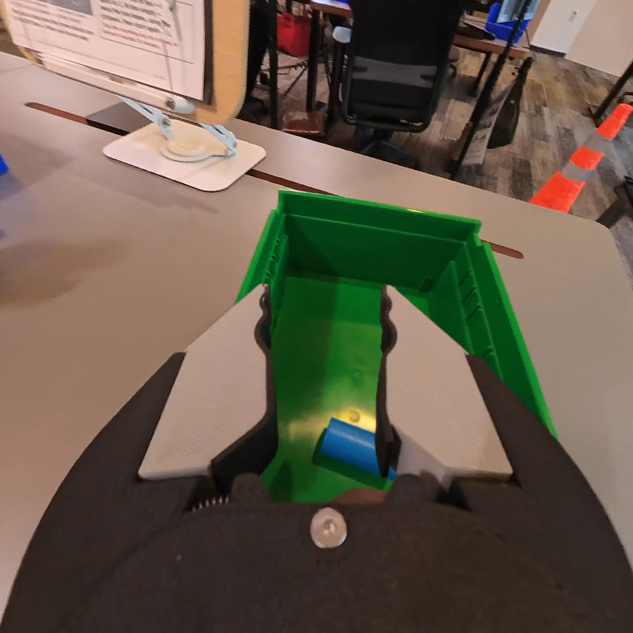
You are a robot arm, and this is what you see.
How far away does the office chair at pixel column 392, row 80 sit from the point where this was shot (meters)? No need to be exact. 1.52
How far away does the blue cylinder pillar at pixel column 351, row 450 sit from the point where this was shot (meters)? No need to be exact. 0.24
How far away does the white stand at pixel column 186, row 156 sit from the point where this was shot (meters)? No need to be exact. 0.52
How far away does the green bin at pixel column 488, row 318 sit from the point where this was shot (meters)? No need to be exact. 0.26
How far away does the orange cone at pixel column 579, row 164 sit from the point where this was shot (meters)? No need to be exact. 1.33
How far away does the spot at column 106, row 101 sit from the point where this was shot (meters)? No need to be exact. 0.63
